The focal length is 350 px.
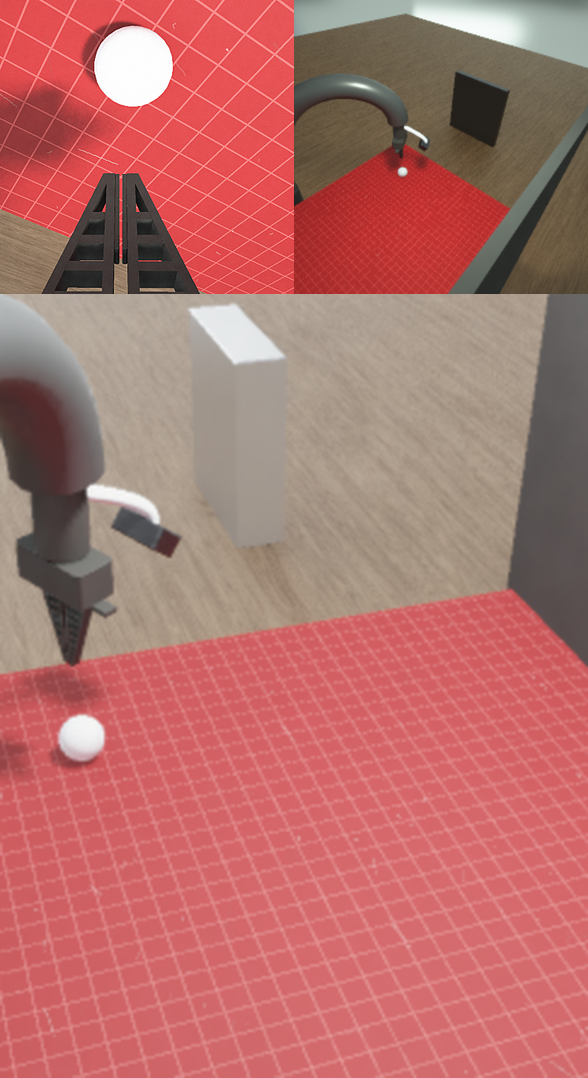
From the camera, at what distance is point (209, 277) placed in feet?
1.179

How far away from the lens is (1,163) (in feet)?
0.865

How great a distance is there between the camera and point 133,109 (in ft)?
0.764

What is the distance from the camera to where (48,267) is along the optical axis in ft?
5.966

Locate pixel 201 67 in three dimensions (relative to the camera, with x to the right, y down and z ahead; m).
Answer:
(0.033, -0.049, 0.214)

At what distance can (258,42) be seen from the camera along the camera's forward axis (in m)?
0.204

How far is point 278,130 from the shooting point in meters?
0.244

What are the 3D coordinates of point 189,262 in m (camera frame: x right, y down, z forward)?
(0.042, 0.113, 0.344)

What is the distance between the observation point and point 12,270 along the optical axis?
184.5 cm

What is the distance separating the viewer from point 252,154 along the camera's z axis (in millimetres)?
257

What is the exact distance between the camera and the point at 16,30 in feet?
0.649

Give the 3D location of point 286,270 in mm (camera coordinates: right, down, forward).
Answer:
(135, 120, 349)
